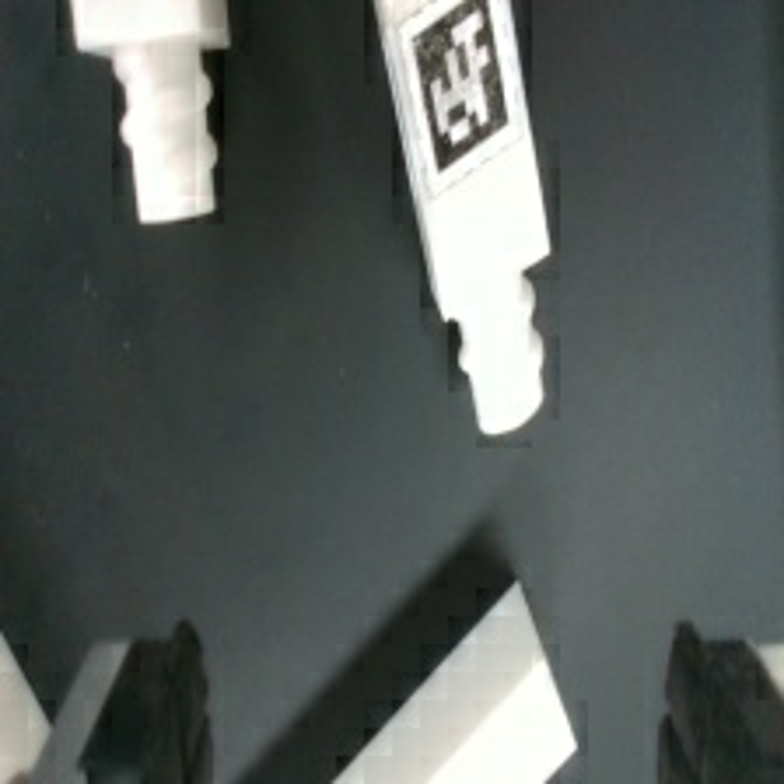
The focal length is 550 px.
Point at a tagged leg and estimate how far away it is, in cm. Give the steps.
Position in the image: (474, 194)
Endpoints: (418, 221), (539, 200)
Size in pixels = √((539 - 418)² + (221 - 200)²) = 123 px
Real size ≈ 3.1 cm
Depth = focal length × real size / size in pixels = 550 × 3.1 / 123 = 13.9 cm
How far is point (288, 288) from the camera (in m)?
0.174
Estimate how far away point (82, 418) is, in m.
0.176
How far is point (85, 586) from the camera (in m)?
0.184
